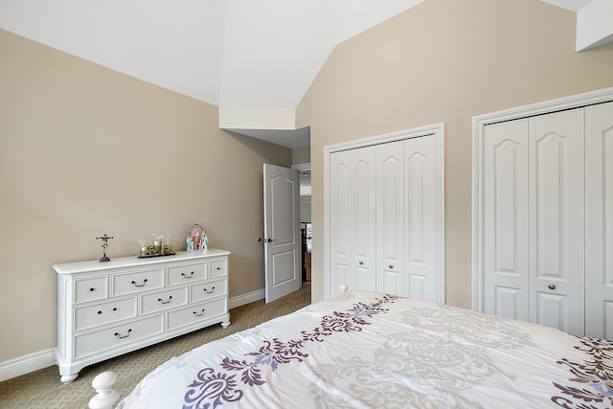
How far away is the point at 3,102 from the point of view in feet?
6.74

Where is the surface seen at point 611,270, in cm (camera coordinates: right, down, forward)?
(196, 42, 172)

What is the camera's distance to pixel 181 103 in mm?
3176

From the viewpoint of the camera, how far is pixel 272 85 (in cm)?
331

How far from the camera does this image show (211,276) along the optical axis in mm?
2920

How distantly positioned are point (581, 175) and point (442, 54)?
56.0 inches

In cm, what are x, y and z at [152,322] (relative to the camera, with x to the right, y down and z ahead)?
(-141, 108, 246)

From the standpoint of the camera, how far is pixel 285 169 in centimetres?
418

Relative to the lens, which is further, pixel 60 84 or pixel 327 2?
pixel 327 2

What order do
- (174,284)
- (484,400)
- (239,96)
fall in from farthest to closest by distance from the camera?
(239,96)
(174,284)
(484,400)

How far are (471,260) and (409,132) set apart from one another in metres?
1.24

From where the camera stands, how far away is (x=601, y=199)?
68.4 inches

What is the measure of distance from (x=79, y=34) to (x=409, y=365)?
11.0ft

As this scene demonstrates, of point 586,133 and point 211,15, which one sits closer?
point 586,133

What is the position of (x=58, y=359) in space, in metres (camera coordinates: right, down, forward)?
(-1.95, 1.22, 2.11)

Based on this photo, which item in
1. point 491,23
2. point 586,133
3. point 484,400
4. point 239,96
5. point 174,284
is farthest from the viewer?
point 239,96

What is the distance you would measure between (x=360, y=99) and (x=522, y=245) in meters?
1.98

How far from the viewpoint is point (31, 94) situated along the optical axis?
7.14 ft

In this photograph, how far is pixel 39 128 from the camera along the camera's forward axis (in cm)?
222

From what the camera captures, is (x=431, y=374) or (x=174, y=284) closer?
(x=431, y=374)

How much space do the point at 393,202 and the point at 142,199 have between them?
260cm

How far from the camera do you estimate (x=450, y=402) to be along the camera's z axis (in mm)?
763

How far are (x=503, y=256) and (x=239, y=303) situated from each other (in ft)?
10.2
